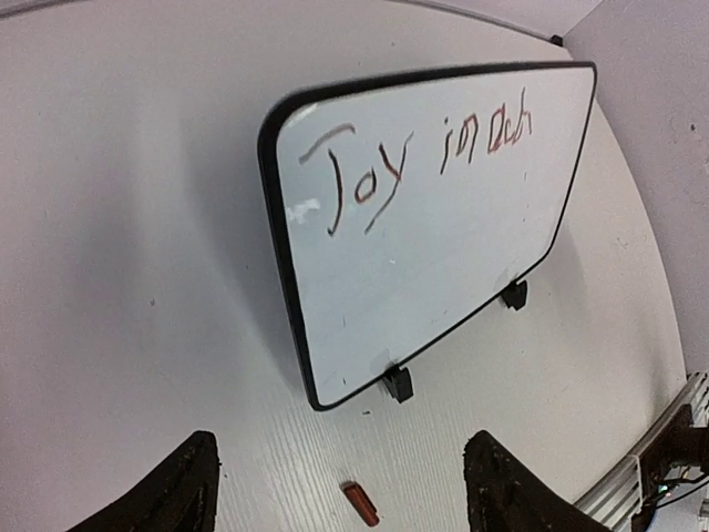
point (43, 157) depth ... 251 mm
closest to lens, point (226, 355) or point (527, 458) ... point (226, 355)
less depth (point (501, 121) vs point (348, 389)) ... point (501, 121)
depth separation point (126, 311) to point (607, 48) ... 305 mm
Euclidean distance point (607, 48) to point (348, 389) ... 799 mm
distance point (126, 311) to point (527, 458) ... 394 mm
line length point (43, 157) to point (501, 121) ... 359 mm
